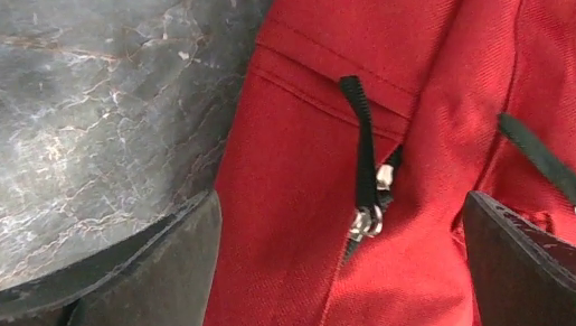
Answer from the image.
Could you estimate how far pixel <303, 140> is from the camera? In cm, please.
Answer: Roughly 18.6 centimetres from the viewpoint.
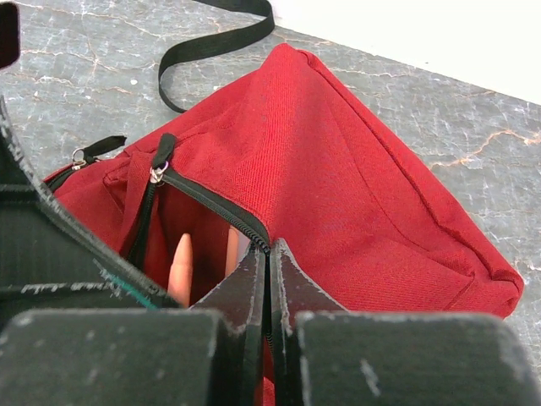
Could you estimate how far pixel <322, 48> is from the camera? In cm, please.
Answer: Roughly 47.9 centimetres from the viewpoint.
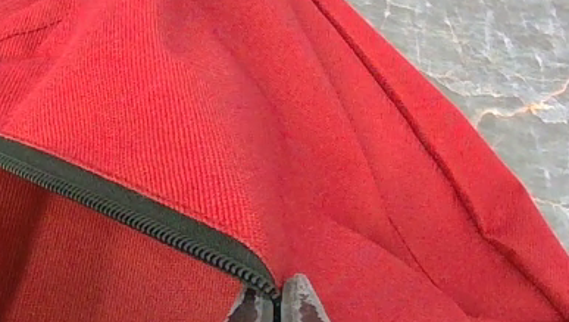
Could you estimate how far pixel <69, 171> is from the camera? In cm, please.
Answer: Roughly 16.3 centimetres from the viewpoint.
